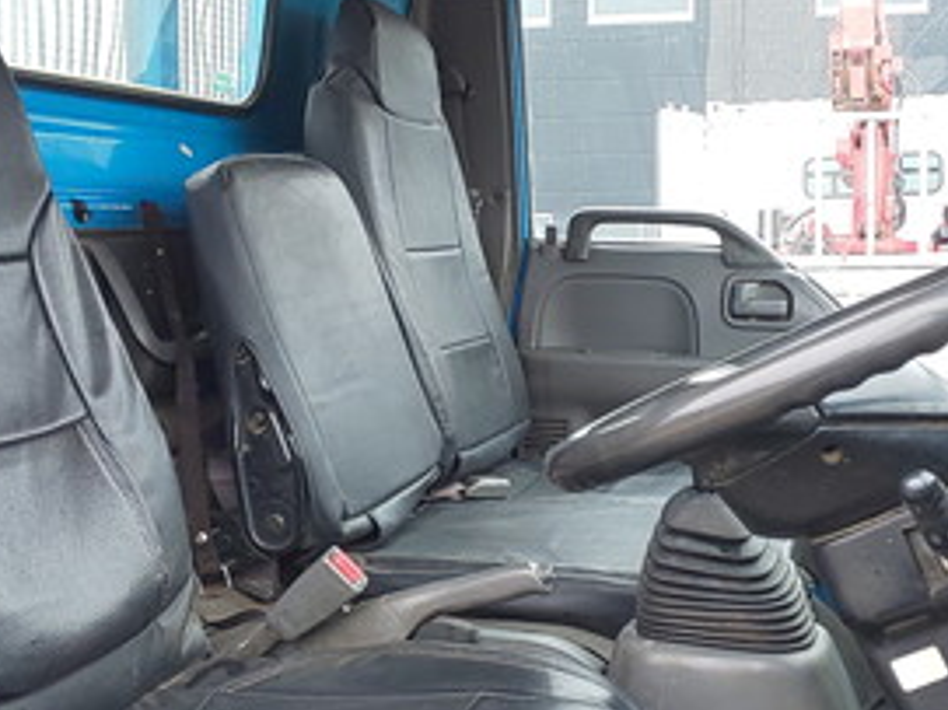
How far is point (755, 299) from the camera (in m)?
1.999
